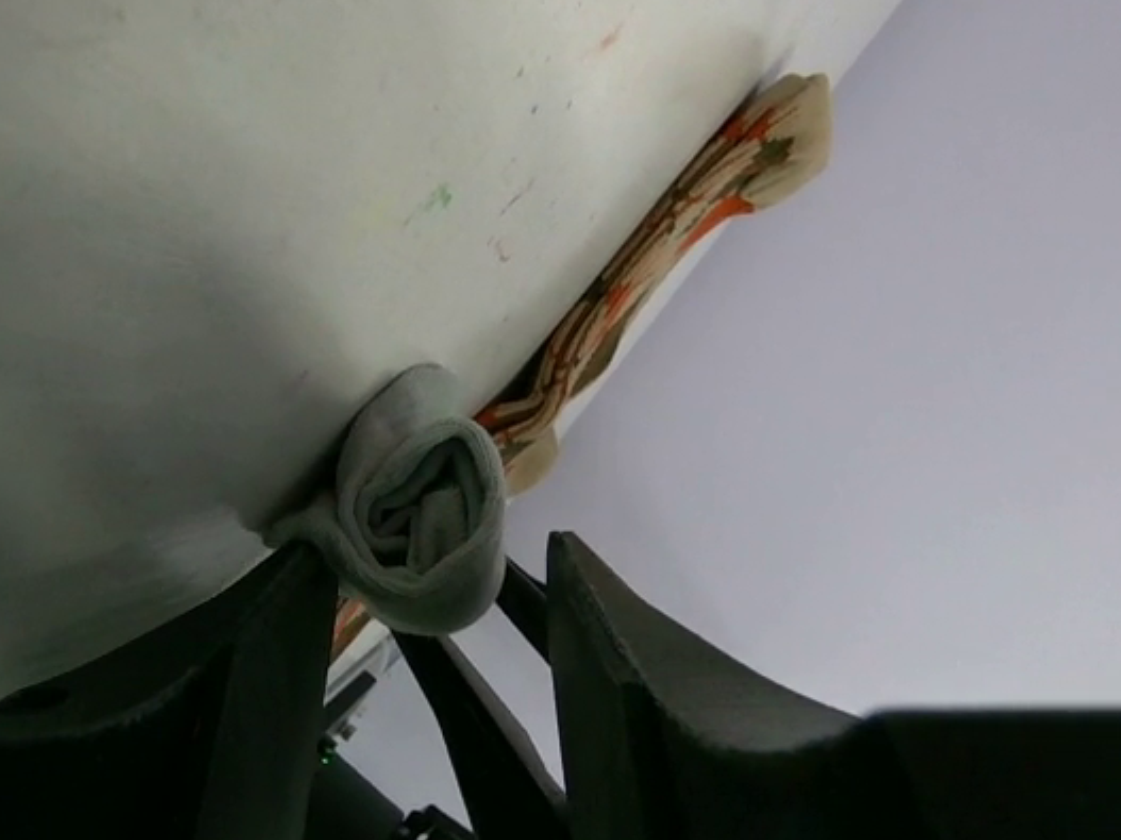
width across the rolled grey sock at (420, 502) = 3.5cm
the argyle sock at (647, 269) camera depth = 27.0cm
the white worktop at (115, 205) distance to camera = 6.1cm
